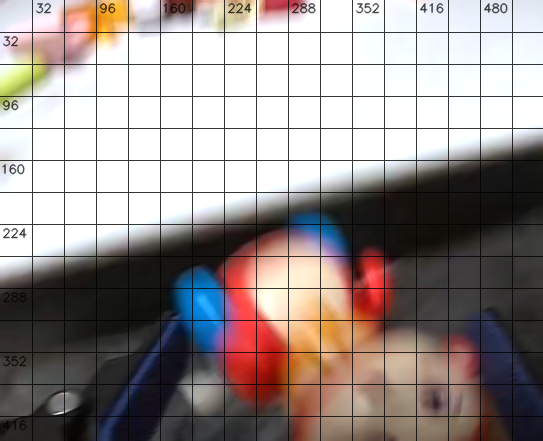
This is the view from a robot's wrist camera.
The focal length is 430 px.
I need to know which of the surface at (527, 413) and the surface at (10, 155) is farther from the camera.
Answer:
The surface at (10, 155)
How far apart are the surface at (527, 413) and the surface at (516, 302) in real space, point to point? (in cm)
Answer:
Roughly 31.0 cm
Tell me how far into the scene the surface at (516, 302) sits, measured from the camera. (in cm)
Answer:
Roughly 33.2 cm
